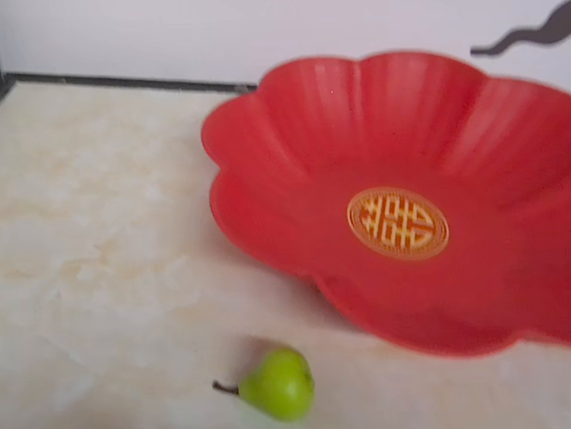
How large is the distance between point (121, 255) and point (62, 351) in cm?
7.2

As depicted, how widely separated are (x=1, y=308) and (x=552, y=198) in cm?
34.0

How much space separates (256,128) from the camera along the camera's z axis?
370 mm

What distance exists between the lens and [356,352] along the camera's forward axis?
295 mm

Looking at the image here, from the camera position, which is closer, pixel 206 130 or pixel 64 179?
pixel 206 130

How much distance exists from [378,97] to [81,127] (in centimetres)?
23.6

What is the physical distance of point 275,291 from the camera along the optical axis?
1.037ft

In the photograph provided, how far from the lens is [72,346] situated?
0.265 meters

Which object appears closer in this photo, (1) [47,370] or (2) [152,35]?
(1) [47,370]

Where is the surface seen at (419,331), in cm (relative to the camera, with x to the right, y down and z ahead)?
(6.4, 5.5, 29.8)

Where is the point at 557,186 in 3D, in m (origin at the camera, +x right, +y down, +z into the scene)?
(0.159, -0.018, 0.374)

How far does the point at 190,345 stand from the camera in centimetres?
27.9

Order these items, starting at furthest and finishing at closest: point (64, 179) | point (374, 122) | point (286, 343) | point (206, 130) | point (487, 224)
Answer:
point (374, 122)
point (487, 224)
point (64, 179)
point (206, 130)
point (286, 343)

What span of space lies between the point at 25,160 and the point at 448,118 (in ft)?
1.038

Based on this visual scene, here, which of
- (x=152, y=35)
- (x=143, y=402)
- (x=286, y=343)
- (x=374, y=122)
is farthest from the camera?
(x=152, y=35)

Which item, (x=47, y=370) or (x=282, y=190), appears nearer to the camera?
(x=47, y=370)

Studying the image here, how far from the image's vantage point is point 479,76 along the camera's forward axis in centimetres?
40.7

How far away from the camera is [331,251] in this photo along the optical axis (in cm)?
34.6

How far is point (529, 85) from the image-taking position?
397 mm

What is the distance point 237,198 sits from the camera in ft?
1.040

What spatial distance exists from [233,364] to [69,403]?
8.6cm

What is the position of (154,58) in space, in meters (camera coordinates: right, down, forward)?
(-0.128, -0.143, 0.484)

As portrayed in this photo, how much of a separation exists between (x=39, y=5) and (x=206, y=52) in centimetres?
16.6
